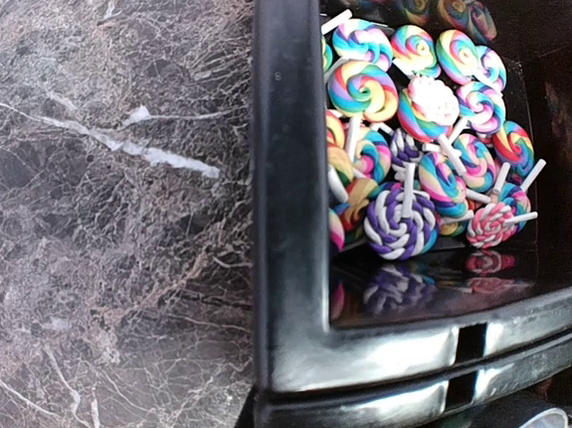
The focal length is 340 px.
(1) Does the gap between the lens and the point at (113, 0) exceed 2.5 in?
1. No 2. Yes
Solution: 2
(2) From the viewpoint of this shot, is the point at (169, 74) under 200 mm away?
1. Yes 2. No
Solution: 1
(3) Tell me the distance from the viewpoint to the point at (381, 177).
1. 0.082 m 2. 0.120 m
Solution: 2
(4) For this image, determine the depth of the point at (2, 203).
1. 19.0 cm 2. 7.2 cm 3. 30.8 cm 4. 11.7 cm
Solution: 4
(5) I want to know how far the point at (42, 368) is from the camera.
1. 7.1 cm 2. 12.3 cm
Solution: 2
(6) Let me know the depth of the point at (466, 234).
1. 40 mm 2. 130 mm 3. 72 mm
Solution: 2
